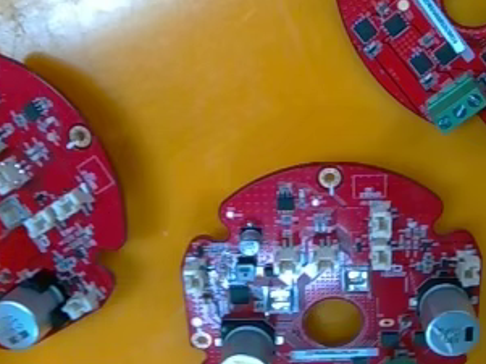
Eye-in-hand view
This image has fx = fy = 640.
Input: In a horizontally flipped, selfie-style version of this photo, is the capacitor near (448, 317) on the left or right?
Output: Left
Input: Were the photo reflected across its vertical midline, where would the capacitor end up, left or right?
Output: Left
